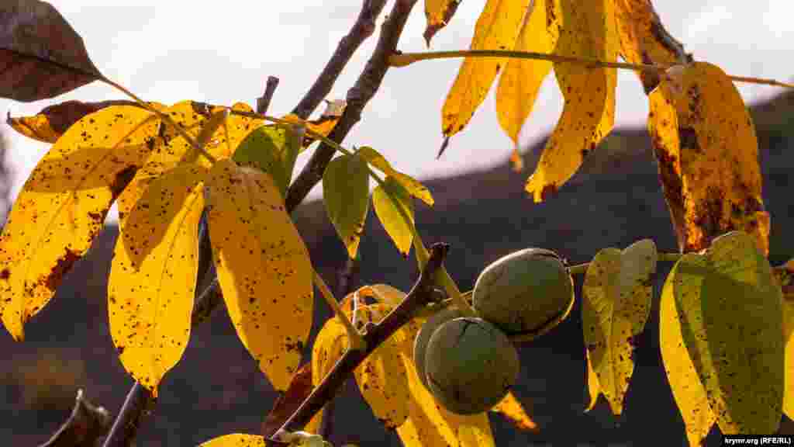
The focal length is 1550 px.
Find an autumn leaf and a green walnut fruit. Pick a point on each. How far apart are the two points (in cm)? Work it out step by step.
Autumn leaf: pixel (157, 278), depth ≈ 70.0 cm
Green walnut fruit: pixel (525, 292), depth ≈ 73.7 cm
Gap in the image plane ≈ 16.9 cm
Depth gap = 73.7 - 70.0 = 3.7 cm
Distance = √(gap in the image plane² + depth gap²) = √(16.9² + 3.7²) = 17.3 cm
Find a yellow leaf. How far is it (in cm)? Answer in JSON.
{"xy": [260, 267], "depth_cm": 65.7}
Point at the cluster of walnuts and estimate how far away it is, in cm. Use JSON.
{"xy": [493, 332], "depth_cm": 73.4}
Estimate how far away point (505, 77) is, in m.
0.849
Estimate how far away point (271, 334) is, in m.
0.658
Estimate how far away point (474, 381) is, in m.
0.730
